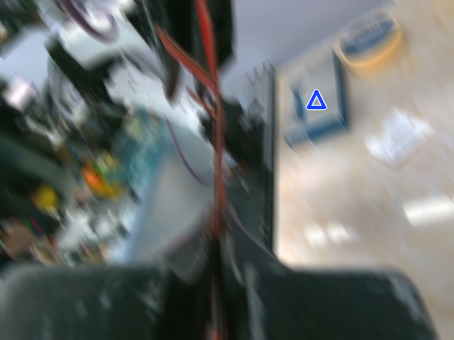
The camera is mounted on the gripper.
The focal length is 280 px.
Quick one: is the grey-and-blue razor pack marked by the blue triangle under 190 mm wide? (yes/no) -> Yes.
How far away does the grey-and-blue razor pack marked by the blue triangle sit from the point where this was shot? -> The grey-and-blue razor pack marked by the blue triangle has a depth from the camera of 525 mm.
